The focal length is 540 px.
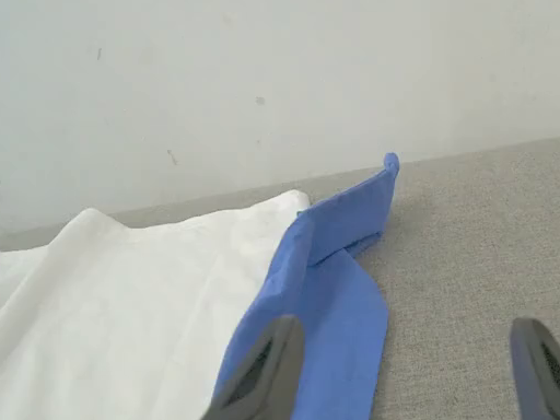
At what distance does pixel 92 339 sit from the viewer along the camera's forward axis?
14.35 inches

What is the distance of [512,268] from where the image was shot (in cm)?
31.5

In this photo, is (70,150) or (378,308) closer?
(378,308)

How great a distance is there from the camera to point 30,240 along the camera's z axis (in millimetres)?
567

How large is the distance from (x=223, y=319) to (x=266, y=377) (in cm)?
25.8

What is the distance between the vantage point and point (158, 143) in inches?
27.63

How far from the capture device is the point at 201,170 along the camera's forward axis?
2.343 ft

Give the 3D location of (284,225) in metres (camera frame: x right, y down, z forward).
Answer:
(0.005, 0.013, 0.434)

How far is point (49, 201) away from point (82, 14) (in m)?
0.250

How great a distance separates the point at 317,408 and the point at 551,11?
0.512 metres

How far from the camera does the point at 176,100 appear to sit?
668 mm

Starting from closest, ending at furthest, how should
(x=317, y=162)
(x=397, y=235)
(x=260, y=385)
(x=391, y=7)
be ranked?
(x=260, y=385) < (x=397, y=235) < (x=391, y=7) < (x=317, y=162)

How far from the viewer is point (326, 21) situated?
1.957 feet

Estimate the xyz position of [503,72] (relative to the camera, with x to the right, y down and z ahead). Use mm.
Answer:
(253, -160, 595)

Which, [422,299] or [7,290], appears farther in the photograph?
[7,290]

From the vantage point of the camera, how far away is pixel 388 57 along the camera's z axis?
607 mm

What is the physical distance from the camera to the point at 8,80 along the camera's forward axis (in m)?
0.682

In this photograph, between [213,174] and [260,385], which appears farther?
[213,174]

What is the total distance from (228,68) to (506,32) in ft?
1.015

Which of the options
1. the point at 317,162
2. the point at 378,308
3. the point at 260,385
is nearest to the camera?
the point at 260,385

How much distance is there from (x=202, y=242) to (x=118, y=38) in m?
0.299

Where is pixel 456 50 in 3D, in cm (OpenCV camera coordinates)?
(19.5, -17.8, 59.2)

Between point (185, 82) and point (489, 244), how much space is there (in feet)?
1.390
